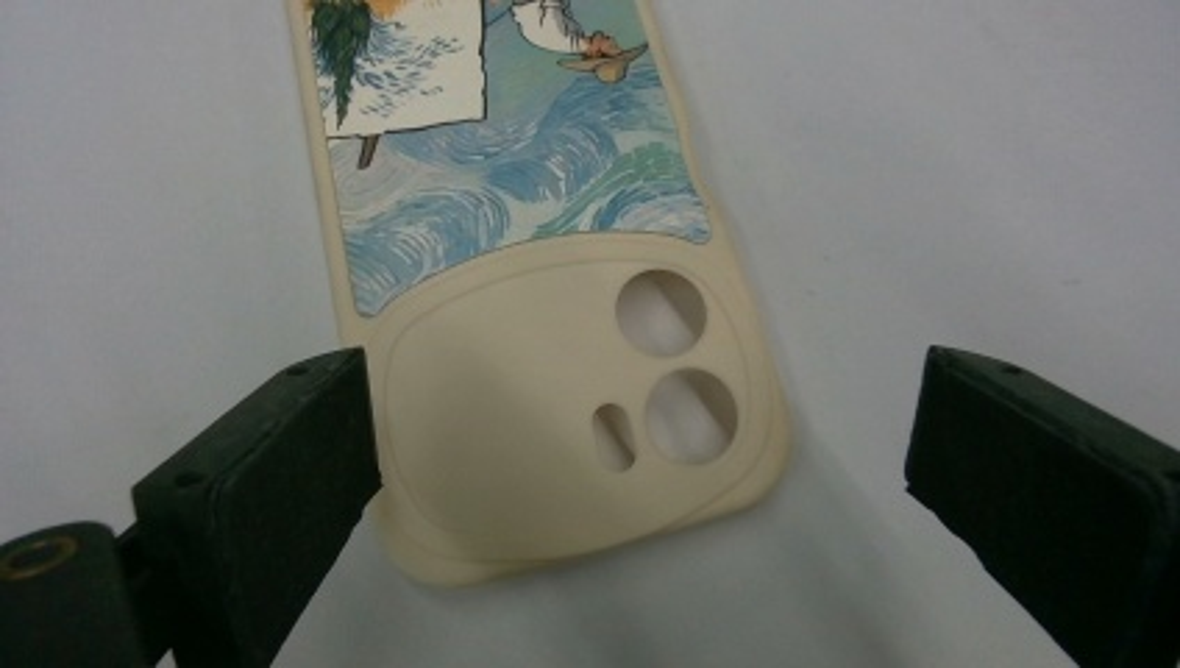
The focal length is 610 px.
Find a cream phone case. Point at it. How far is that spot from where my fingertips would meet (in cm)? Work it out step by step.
Where the fingertips would meet: at (636, 368), depth: about 11.2 cm
Cream phone case: at (557, 391), depth: about 12.1 cm
Ahead = object depth - fingertip depth = 12.1 - 11.2 = 0.9 cm
Right of the fingertips: about -1.5 cm
Down from the fingertips: about 0.5 cm
Distance = sqrt(ahead^2 + right^2 + down^2) = sqrt(0.9^2 + (-1.5)^2 + 0.5^2) = 1.8 cm
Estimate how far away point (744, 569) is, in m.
0.12
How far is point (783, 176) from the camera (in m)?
0.14
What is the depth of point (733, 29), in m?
0.15
